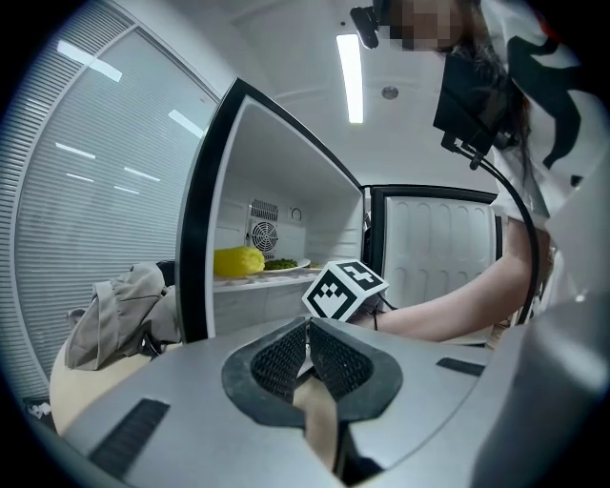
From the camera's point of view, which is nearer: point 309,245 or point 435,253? point 435,253
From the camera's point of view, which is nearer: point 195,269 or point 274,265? point 195,269
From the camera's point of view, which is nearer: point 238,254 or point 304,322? point 304,322
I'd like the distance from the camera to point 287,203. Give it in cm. 44.9
